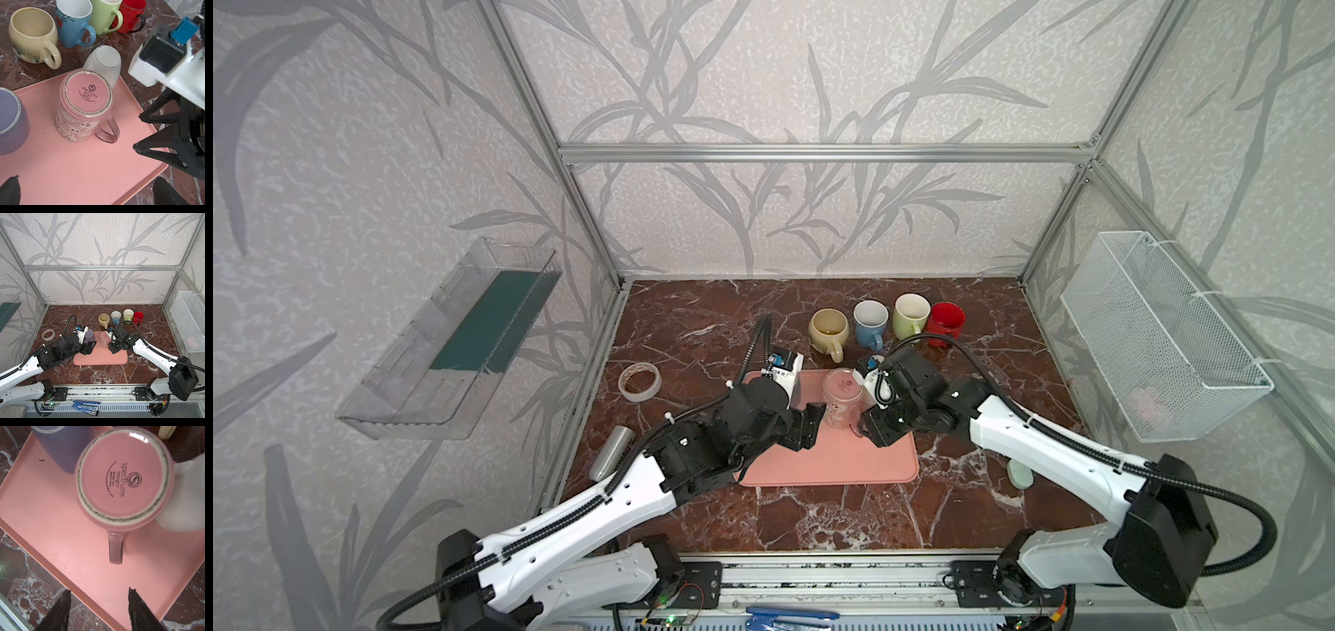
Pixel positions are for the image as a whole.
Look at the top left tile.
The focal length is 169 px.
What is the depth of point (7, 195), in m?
0.08
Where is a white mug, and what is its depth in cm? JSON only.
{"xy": [103, 63], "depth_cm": 31.0}
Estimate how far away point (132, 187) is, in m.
0.32
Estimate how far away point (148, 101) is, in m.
0.42
